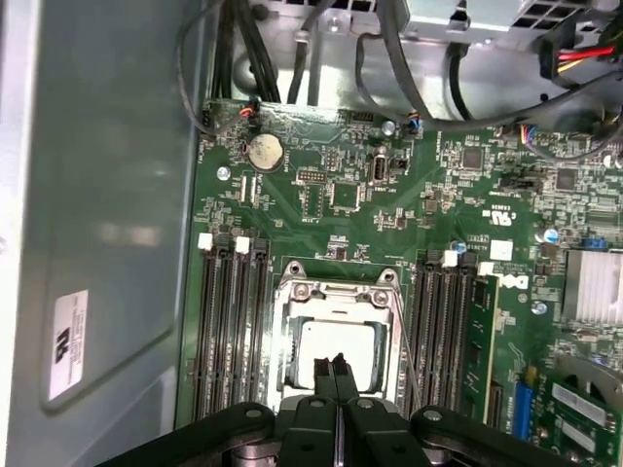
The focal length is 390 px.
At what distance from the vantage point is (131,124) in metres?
0.143

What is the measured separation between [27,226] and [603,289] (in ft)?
0.894

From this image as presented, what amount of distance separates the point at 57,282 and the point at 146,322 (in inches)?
2.87

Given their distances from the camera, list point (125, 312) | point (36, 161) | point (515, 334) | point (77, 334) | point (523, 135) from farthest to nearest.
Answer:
point (515, 334) > point (523, 135) > point (125, 312) > point (77, 334) > point (36, 161)

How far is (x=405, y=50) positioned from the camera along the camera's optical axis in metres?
0.242

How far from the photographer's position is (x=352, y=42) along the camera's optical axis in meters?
0.240

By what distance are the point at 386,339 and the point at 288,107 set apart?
14.7 cm

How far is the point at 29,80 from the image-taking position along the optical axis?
0.077 metres

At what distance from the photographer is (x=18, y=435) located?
0.096 m

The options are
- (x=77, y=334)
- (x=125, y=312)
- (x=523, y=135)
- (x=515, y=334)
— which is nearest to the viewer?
(x=77, y=334)

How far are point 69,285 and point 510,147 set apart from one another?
0.234 m

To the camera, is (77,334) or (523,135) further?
(523,135)

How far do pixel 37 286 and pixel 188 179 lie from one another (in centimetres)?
12.9

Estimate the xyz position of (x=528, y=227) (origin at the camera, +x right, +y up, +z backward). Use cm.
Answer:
(13.1, 0.8, -23.0)

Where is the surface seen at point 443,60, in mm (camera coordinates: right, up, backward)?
(84, 113, -241)

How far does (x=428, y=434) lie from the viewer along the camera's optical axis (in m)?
0.104

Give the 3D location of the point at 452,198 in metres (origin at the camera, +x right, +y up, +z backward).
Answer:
(0.085, 0.025, -0.229)

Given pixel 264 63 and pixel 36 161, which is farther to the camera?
pixel 264 63

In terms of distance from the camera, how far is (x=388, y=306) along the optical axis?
0.222m

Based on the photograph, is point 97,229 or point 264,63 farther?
point 264,63

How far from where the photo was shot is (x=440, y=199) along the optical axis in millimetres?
228

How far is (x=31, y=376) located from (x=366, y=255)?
6.63 inches

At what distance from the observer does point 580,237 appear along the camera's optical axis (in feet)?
0.756
